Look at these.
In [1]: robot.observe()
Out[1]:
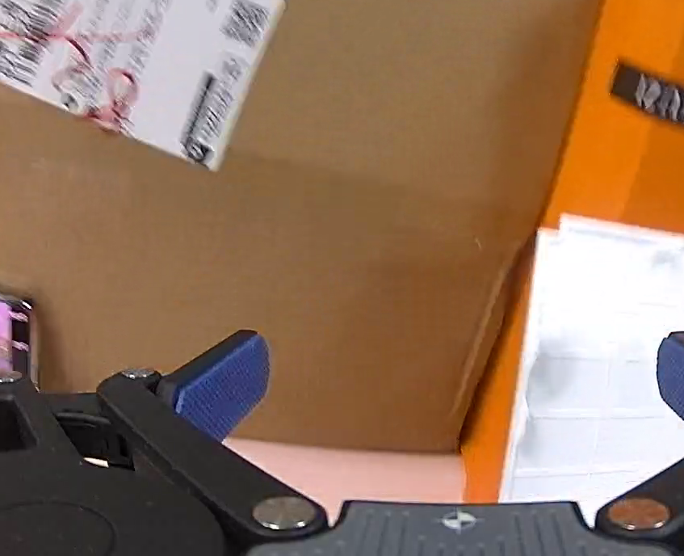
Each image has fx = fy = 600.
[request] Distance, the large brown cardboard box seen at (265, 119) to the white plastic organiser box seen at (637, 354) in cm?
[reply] 16.7
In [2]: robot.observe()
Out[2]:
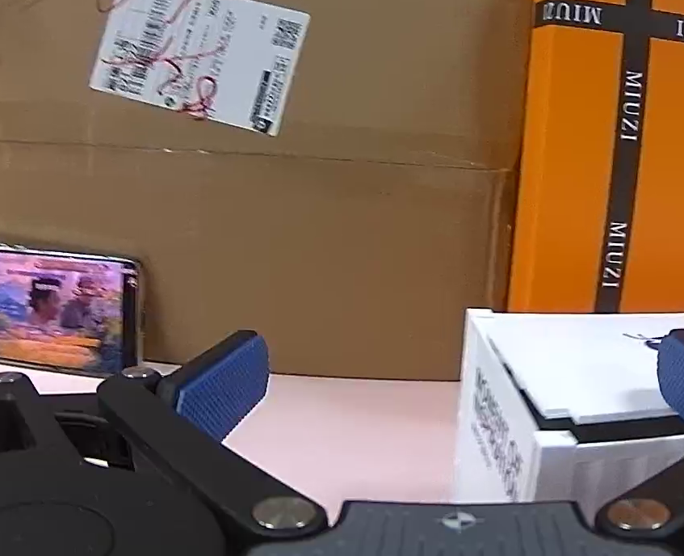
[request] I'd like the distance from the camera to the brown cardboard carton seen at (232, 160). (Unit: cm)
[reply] 35.9
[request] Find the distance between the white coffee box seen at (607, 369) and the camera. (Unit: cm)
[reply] 16.3
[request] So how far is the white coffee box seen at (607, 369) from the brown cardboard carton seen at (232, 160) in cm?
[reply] 26.2
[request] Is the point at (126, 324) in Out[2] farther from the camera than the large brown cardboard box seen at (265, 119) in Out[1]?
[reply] yes
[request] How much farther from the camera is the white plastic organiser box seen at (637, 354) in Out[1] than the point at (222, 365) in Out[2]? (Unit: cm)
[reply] 5.5
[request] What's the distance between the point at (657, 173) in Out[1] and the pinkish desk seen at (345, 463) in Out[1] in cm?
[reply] 22.8
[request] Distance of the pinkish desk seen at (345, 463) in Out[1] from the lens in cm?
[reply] 33.1
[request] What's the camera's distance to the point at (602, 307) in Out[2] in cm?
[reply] 30.1
